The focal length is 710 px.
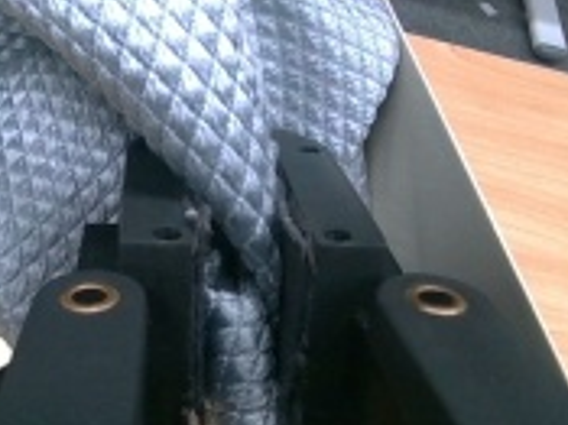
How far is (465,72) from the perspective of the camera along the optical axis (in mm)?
394

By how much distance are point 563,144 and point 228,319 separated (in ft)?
1.074

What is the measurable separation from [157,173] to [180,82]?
0.013 metres

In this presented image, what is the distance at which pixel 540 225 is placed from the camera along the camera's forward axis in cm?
34.0

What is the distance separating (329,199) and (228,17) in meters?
0.025

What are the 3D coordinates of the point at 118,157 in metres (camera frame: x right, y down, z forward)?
(-0.023, -0.008, 0.095)

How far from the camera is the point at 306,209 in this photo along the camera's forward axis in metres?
0.086

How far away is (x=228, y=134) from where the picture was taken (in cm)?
8.5

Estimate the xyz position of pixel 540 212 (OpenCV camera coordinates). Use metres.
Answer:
(0.114, -0.001, 0.345)

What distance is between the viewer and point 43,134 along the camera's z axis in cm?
9.4

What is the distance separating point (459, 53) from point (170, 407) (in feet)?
1.169

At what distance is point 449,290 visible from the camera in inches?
3.06

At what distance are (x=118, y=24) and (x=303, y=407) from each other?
0.050 meters

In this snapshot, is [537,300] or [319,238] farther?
[537,300]

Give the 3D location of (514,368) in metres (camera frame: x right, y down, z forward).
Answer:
(0.020, 0.014, 0.067)

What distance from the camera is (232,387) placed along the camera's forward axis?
88 mm

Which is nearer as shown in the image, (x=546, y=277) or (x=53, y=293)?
(x=53, y=293)

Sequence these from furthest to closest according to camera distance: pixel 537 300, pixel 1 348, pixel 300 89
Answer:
1. pixel 537 300
2. pixel 1 348
3. pixel 300 89

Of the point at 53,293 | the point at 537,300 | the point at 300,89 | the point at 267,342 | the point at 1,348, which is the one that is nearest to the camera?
the point at 53,293

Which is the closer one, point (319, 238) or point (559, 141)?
point (319, 238)

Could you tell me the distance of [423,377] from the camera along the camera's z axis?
6.6cm

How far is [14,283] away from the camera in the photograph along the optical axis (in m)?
0.098
